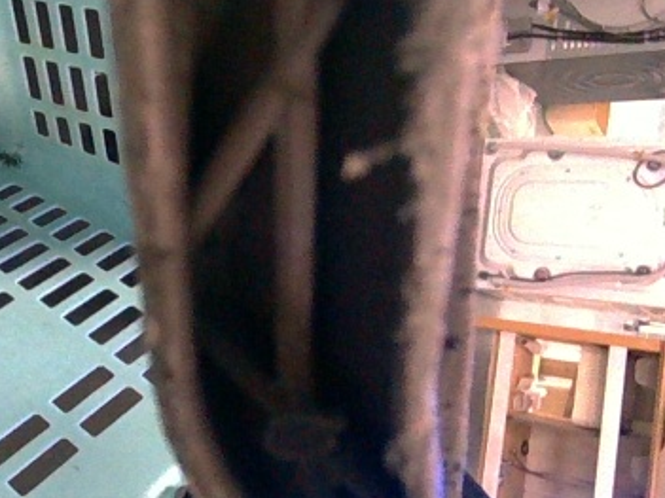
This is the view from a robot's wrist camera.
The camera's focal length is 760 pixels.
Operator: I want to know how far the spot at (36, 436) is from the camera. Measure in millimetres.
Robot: 240
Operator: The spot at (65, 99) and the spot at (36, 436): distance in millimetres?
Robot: 151
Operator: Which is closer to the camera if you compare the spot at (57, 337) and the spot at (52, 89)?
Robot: spot at (57, 337)
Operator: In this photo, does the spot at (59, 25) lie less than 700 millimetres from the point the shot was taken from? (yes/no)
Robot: yes
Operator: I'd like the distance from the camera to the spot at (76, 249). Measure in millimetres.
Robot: 316
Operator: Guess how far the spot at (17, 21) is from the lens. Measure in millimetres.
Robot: 310
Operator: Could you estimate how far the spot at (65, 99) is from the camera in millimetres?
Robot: 319
